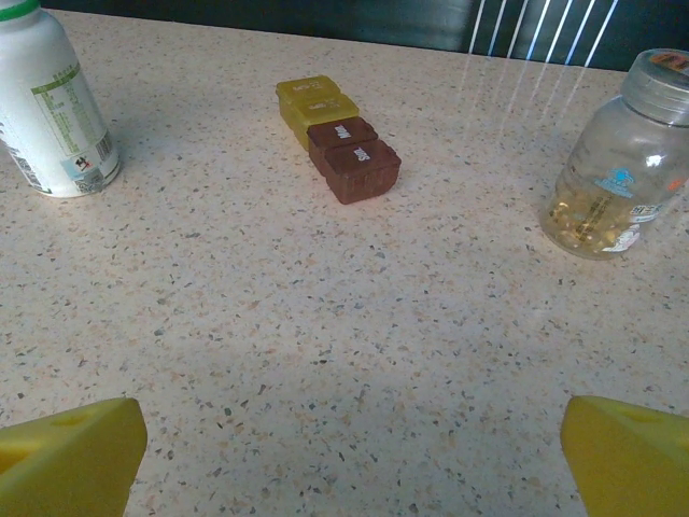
Operator: How far away does the spot at <660, 196> sit from the point where this was shot? Give it in cm. Digits only.
Robot: 19.4
Operator: distance camera the strip located at <336, 137>
Give it in cm. Digits only.
Robot: 25.6
Operator: which is deeper the white bottle located at <54, 119> or the spot at <305, 141>
Robot: spot at <305, 141>
Operator: Which is nearer to us in this shot, the spot at <591, 82> or the spot at <86, 321>?
Robot: spot at <86, 321>
